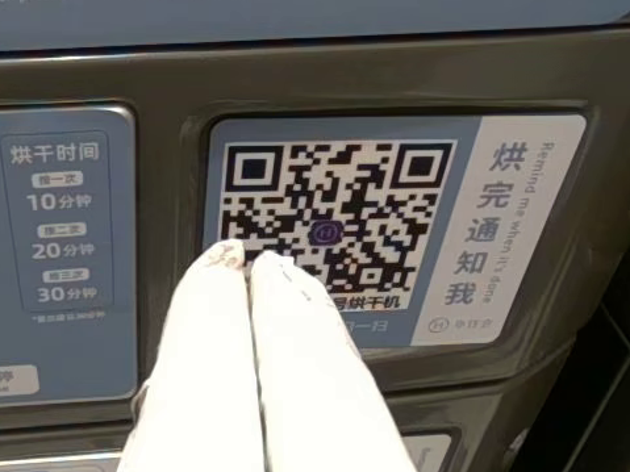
The picture puts the QR code located at x=337, y=209 at a depth of 240 mm.
The spot at x=117, y=345 appears at a camera distance of 245 mm.
The camera sees the spot at x=478, y=69 at a depth of 221 mm.
